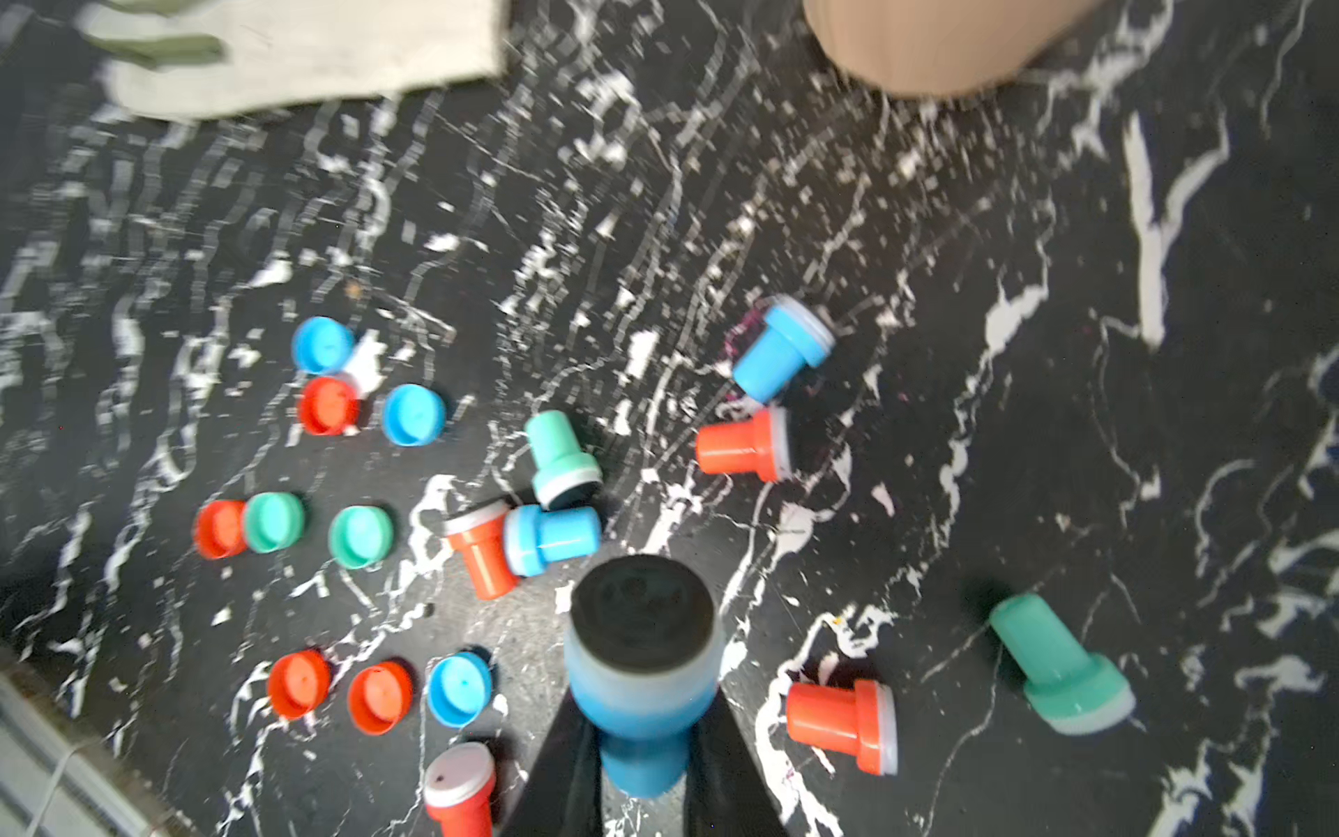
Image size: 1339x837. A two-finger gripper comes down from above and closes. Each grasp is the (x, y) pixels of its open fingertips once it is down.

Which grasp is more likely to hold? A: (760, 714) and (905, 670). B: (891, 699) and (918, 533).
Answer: A

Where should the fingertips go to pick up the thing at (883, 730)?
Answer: [[828, 775], [838, 633]]

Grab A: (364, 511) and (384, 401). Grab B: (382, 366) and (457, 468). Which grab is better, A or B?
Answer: B

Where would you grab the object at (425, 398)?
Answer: [[407, 471], [428, 360]]

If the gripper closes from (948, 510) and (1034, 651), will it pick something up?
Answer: No

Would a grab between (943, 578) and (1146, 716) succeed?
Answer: Yes

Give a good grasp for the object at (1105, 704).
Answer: [[971, 684], [1095, 610]]

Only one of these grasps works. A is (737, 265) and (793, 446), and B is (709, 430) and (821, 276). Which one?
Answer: B

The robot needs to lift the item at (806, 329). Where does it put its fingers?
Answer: [[732, 325], [825, 405]]

